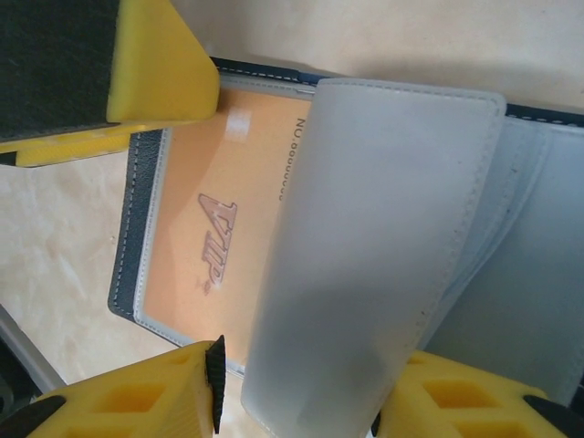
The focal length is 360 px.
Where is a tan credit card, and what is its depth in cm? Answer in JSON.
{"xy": [230, 163], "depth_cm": 11.7}
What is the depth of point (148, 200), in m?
0.14
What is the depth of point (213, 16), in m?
0.13
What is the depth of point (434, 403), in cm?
6.2
